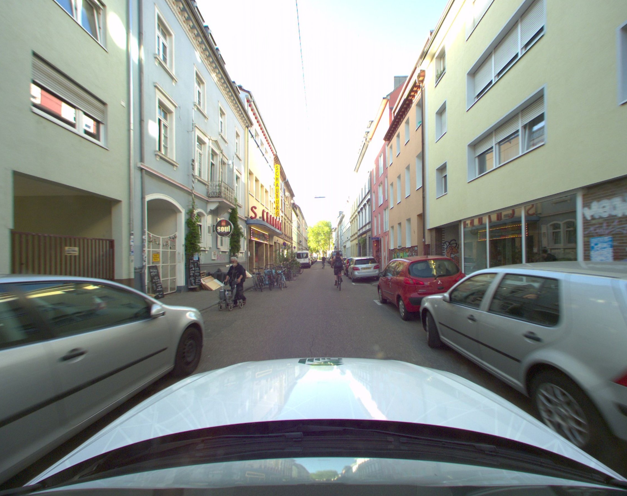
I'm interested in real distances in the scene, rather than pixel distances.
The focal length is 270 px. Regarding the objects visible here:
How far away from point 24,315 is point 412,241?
16761mm

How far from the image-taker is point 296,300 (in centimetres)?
939

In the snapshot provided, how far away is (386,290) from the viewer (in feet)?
25.6

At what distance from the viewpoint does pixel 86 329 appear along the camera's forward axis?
7.45 ft

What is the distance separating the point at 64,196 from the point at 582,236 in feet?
46.4

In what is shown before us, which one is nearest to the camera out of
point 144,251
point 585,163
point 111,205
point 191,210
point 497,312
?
point 497,312

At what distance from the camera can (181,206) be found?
39.0ft

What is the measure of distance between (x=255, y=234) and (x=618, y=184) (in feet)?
72.1

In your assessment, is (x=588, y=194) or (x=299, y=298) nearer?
(x=588, y=194)

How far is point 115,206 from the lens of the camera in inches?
327

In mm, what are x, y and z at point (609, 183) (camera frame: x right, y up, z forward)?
(5974, 1273, 5359)

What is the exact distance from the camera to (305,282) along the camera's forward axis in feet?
52.8

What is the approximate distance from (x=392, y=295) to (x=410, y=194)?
37.2 feet

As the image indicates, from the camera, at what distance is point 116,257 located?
8.26 meters

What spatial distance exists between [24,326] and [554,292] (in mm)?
4105

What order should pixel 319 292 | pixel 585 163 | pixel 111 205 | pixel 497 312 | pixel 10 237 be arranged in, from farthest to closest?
1. pixel 319 292
2. pixel 111 205
3. pixel 585 163
4. pixel 10 237
5. pixel 497 312

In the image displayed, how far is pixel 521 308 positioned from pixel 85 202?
11238 millimetres

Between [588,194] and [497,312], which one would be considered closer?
[497,312]

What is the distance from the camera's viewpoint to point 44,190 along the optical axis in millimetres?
7900

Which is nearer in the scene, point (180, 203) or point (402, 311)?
point (402, 311)

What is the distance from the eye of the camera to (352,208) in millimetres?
49528

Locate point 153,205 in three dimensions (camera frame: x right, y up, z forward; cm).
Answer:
(-683, 178, 1163)

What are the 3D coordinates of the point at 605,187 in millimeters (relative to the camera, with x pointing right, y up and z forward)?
(5986, 1229, 5461)
